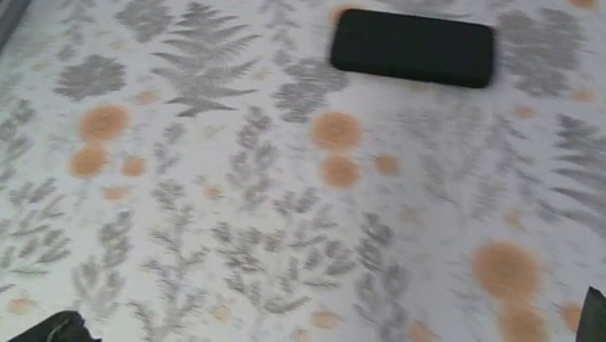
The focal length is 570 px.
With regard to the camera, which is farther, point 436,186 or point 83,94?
point 83,94

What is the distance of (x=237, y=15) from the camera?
55.9 centimetres

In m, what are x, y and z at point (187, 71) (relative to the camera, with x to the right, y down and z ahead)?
(-0.104, -0.091, 0.516)

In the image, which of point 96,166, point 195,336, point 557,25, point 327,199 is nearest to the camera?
point 195,336

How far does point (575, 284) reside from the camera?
1.250ft

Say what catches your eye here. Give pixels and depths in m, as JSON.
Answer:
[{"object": "black phone", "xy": [414, 48], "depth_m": 0.506}]

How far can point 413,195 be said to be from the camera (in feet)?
1.409

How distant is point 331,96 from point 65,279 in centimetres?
25.1

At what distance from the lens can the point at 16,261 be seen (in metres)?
0.414

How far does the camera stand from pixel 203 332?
0.377 meters

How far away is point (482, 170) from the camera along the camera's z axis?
439 millimetres

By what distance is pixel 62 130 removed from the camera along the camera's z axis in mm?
482

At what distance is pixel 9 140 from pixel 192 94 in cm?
15.3

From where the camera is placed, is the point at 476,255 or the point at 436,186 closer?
the point at 476,255

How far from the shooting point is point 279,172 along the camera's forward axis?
17.59 inches

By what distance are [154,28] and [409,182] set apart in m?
0.295

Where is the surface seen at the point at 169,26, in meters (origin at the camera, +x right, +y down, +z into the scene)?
(-0.130, -0.141, 0.552)

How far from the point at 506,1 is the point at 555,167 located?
0.209 metres
